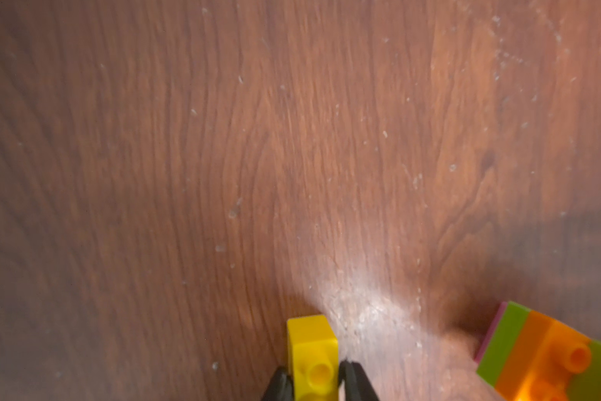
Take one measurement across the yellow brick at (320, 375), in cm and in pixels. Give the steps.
Actual span ≈ 1.5 cm
Edge pixels: (291, 376), (338, 375)
Span in pixels = √((338 - 291)² + (376 - 375)²) = 47 px
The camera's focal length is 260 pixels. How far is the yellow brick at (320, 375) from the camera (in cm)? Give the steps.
Depth = focal length · actual span / span in pixels = 260 · 1.5 / 47 = 8.3 cm
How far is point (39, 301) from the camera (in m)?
0.083
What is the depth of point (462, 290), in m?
0.120
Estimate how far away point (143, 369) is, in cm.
9.3
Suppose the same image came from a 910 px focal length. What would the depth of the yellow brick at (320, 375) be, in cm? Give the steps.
Depth = focal length · actual span / span in pixels = 910 · 1.5 / 47 = 29.0 cm
